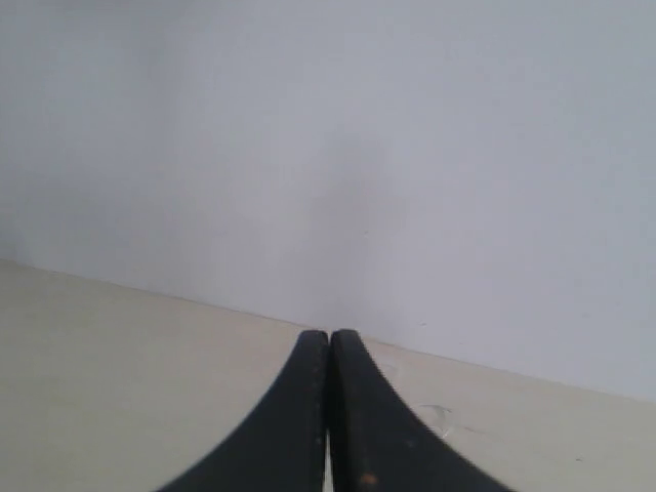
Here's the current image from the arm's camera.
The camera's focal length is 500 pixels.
distance from camera to the point at [637, 47] (mm) = 537
farthest of the point at [129, 279] and the point at [243, 156] = point at [129, 279]
real distance the point at [91, 318] to the point at [47, 419] (mm) = 252
